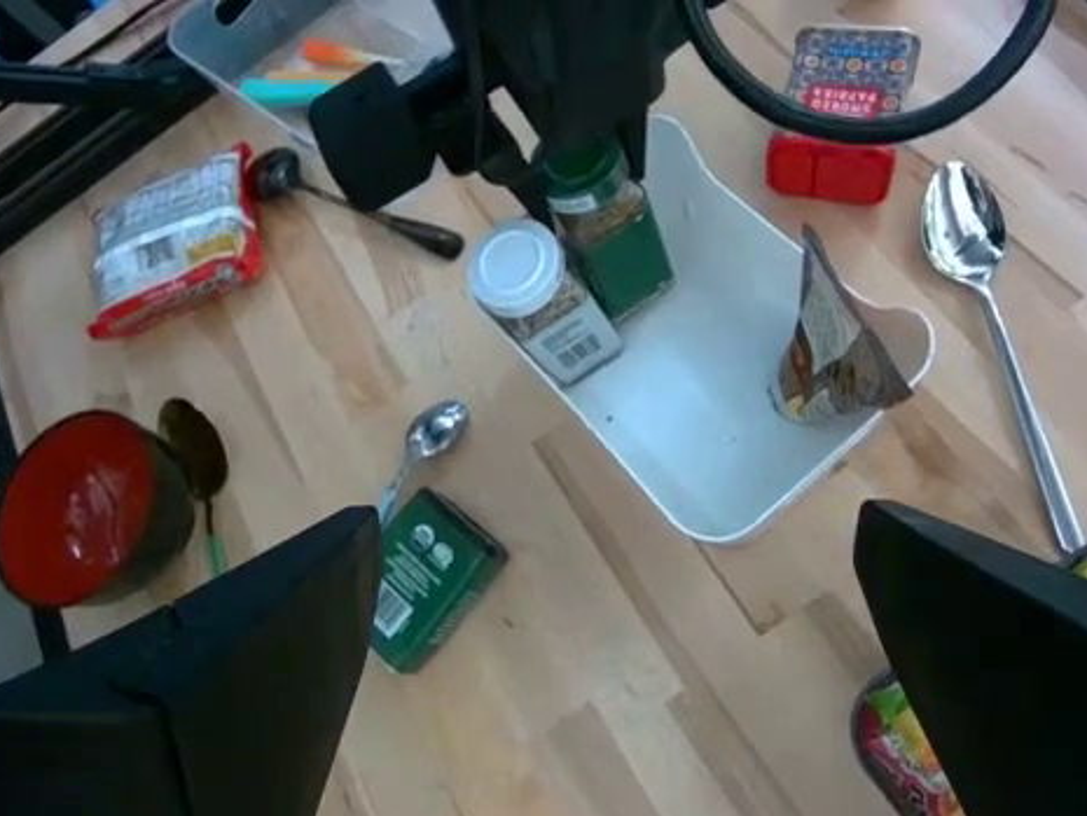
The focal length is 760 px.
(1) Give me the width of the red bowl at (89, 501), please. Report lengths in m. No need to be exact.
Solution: 0.12 m
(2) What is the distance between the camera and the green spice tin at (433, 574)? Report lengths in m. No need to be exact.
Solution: 0.40 m
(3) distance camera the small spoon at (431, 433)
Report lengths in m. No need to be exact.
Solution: 0.45 m
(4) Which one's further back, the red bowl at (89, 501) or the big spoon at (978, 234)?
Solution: The red bowl
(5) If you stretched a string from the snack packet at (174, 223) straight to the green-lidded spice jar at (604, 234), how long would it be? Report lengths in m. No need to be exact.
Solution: 0.33 m
